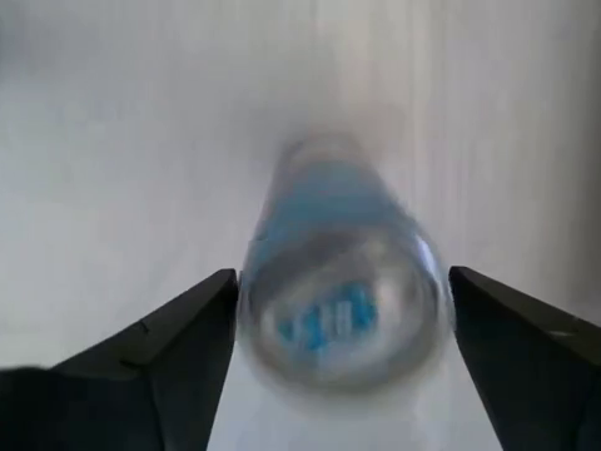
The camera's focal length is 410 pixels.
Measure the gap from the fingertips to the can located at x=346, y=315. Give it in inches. About 0.5in.
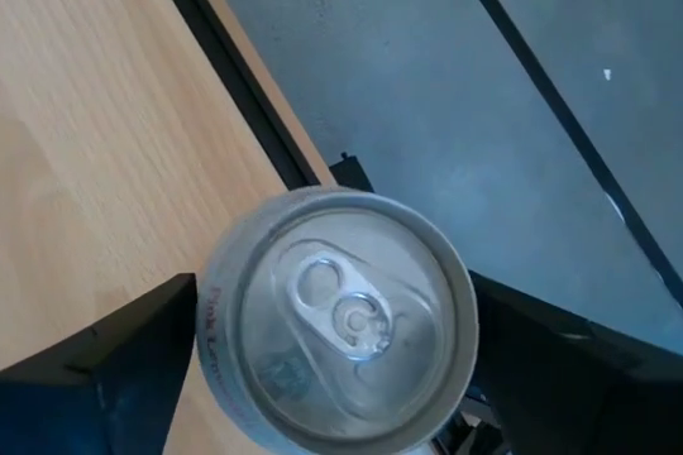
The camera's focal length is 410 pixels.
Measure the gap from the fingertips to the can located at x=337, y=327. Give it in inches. About 1.0in.
